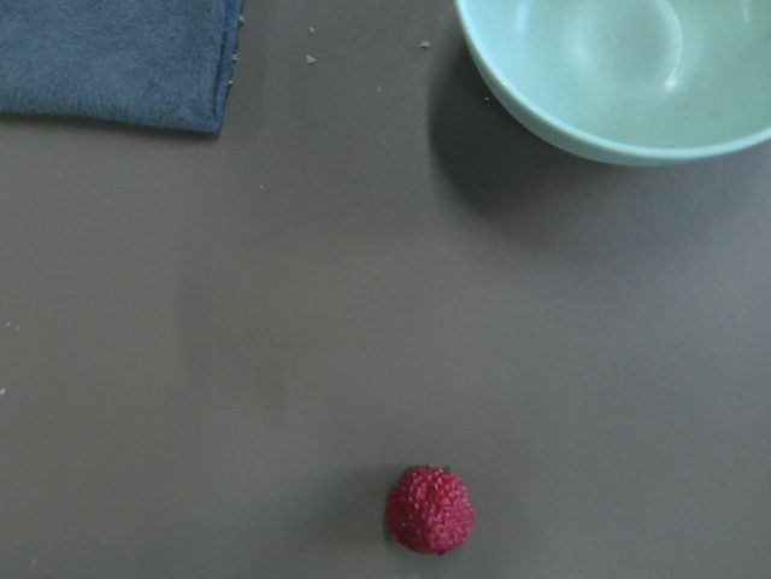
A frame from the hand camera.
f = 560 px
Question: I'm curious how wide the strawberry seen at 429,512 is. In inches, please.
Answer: about 1.3 inches

